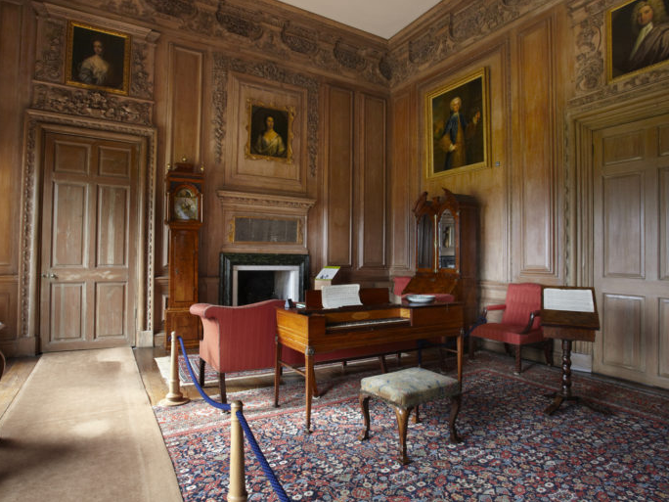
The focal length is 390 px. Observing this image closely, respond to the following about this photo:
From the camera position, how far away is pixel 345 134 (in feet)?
26.2

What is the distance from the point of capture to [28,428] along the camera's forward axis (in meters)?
3.02

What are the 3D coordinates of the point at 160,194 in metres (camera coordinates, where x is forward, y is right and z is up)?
(6.15, -2.77, 0.91)

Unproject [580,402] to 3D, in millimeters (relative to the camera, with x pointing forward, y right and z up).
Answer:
(3754, 2288, -1412)

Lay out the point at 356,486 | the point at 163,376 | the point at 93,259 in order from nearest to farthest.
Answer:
1. the point at 356,486
2. the point at 163,376
3. the point at 93,259

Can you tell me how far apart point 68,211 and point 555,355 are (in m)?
7.09

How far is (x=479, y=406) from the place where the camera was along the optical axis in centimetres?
368

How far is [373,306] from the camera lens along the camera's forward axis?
3515 mm

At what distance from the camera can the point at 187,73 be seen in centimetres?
645

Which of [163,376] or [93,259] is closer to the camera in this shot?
[163,376]

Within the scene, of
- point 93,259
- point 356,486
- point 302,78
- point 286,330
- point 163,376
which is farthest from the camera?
point 302,78

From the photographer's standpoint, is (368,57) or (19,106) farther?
(368,57)

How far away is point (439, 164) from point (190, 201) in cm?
443

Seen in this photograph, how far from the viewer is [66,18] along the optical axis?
5.57 metres

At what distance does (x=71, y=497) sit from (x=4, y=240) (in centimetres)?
461

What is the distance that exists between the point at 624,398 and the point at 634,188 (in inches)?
94.5

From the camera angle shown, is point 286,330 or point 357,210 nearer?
point 286,330

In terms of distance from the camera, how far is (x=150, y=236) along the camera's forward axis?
238 inches

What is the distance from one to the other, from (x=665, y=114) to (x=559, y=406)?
11.3 ft

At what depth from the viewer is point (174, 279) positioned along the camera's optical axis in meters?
5.93

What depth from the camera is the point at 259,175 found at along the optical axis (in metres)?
7.10

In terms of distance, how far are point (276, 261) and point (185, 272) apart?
1.65 meters

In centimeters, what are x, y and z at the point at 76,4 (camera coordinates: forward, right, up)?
(563, -382, 365)
